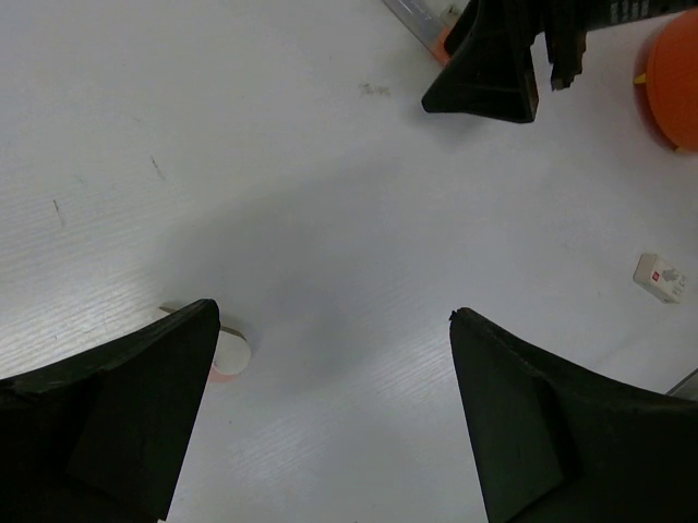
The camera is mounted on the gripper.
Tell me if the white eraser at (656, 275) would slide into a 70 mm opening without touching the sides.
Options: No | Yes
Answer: Yes
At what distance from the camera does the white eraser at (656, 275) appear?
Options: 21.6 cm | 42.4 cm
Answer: 42.4 cm
